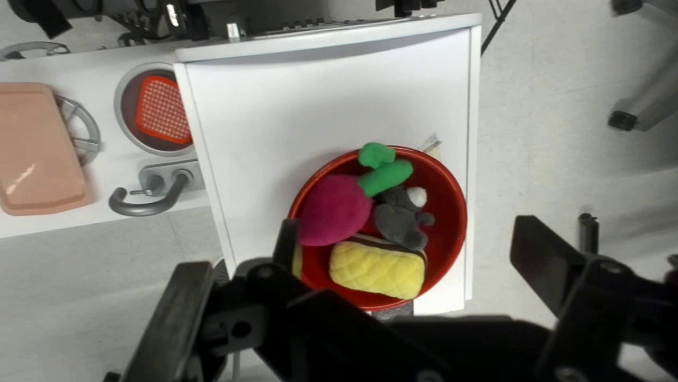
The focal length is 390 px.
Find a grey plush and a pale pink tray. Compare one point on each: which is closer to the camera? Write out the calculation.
Grey plush: pixel (400, 225), depth ≈ 33.2 cm
Pale pink tray: pixel (39, 148), depth ≈ 64.5 cm
Compare the depths: 33.2 < 64.5
Answer: grey plush
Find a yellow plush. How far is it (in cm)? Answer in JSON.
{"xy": [378, 270], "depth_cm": 33.4}
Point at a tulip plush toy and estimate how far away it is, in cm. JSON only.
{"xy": [336, 209], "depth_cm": 31.2}
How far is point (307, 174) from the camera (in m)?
0.360
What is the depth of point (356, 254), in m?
0.338
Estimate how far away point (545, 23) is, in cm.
117.2
